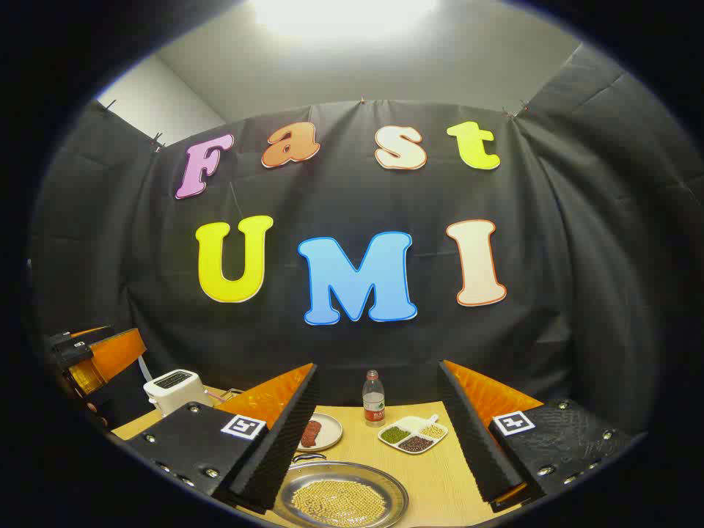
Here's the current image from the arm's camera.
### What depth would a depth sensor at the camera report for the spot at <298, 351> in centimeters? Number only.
69.6

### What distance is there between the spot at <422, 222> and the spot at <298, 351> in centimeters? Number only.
60.5

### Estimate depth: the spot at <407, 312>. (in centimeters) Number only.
66.6

